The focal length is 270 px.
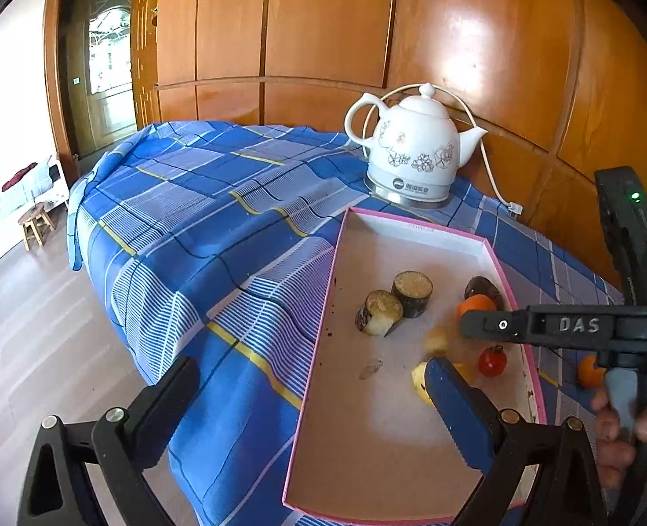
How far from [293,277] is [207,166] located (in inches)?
14.93

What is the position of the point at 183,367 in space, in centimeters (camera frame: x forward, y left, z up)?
(8.6, 5.2, -3.8)

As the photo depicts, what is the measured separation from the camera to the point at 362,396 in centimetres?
17.5

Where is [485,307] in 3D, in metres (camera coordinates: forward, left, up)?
(0.203, -0.143, -0.037)

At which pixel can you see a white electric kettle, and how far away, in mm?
[411, 151], 359 mm

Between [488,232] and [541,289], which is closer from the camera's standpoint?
[541,289]

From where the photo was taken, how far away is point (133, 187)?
1.353 ft

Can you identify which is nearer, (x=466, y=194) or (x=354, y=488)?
(x=354, y=488)

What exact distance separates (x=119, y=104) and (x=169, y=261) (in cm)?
425.3

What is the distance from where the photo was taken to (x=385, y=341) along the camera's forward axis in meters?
0.214

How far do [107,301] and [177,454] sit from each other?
0.770 feet

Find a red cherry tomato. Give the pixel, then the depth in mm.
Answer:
(492, 361), 178 mm

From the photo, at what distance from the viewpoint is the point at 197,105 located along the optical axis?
86.2 centimetres

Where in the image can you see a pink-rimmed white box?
(340,253)

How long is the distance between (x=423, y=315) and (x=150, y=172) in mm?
570

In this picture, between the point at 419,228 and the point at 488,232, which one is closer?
the point at 419,228

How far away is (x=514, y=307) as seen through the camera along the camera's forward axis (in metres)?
0.218

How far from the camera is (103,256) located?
281 millimetres

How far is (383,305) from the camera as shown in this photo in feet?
0.694

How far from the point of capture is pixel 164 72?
0.852 meters
